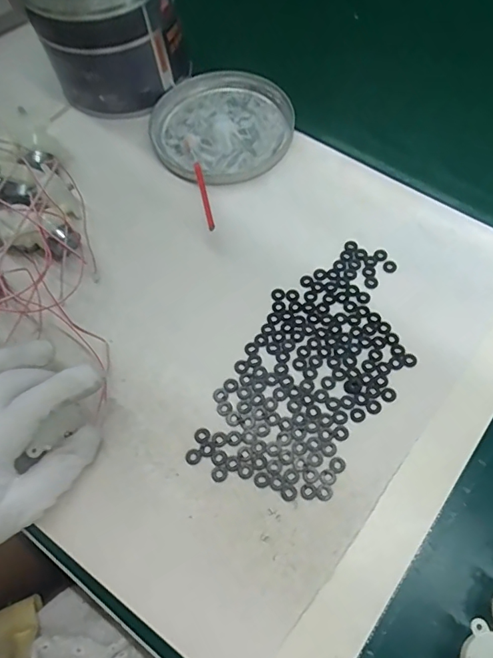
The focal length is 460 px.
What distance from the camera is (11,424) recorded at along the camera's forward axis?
280mm

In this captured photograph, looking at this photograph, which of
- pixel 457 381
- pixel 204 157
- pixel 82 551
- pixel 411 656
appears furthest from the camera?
pixel 204 157

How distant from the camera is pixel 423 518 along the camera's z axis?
0.896 feet

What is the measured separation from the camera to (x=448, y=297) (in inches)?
13.72

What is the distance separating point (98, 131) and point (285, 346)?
11.38 inches

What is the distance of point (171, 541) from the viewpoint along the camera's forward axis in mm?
281

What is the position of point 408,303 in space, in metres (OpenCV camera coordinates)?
(0.125, -0.018, 0.347)

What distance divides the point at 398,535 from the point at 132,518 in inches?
6.62

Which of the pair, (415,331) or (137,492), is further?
(415,331)

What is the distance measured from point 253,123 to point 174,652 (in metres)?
0.434

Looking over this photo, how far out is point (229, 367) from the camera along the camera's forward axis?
336mm

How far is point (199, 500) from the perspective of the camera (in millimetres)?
293

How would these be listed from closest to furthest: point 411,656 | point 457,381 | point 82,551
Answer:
point 411,656 → point 82,551 → point 457,381

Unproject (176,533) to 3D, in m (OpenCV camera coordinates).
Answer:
(-0.043, 0.128, 0.283)

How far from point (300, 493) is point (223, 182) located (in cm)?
27.4

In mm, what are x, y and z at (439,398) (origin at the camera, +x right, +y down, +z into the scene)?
(137, 49, 311)

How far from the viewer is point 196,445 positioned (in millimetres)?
311

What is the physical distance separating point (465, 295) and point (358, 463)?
6.26 inches

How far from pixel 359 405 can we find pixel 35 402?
0.676 ft

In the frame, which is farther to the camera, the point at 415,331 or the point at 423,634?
the point at 415,331

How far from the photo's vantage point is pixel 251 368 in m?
0.335

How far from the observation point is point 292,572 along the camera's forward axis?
0.871 ft
